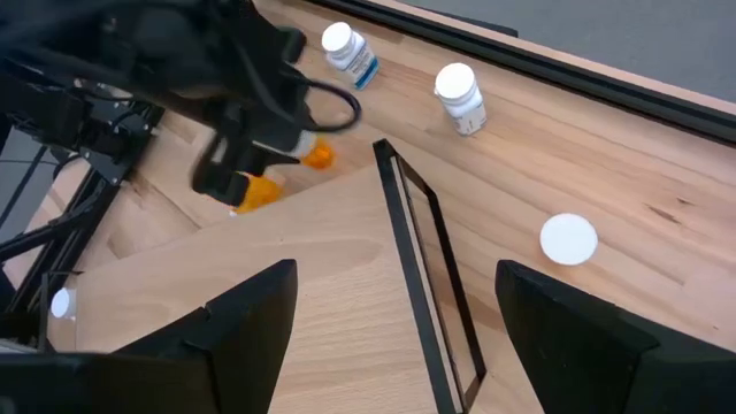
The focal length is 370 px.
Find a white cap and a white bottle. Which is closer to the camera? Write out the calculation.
White cap: at (568, 237), depth ~ 32.3 cm
White bottle: at (351, 56), depth ~ 45.9 cm
Comparison: 32.3 < 45.9
Closer to the camera: white cap
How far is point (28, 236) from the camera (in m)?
0.598
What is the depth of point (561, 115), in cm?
40.9
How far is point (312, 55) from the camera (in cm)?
56.1
